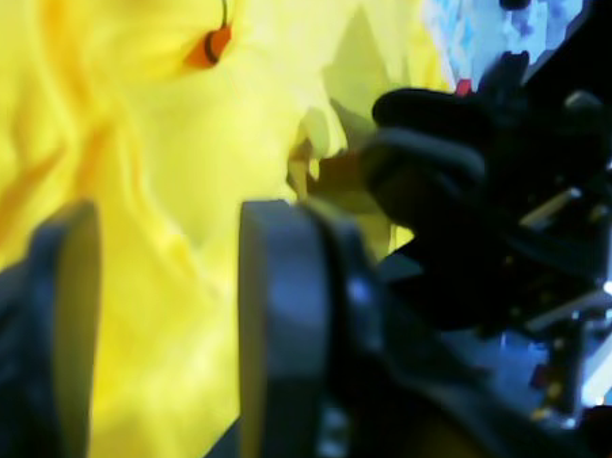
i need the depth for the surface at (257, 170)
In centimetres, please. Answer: I'd say 30.2 cm.
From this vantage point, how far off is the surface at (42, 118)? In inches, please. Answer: The depth is 8.0 in.
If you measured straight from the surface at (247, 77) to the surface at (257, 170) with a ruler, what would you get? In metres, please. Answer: They're about 0.037 m apart.
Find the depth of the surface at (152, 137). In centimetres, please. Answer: It's 25.9 cm away.
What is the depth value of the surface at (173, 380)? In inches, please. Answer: Somewhere near 11.0 in.
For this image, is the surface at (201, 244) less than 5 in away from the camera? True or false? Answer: false
